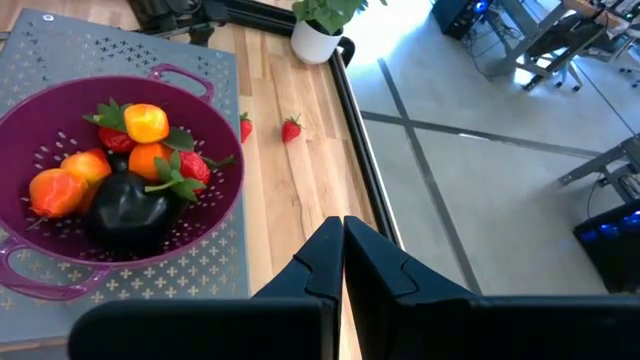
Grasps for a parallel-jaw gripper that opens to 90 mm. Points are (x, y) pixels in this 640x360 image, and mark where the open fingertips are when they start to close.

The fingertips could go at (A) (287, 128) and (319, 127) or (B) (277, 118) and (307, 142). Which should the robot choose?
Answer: B

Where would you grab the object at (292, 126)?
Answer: [[275, 126], [302, 140]]

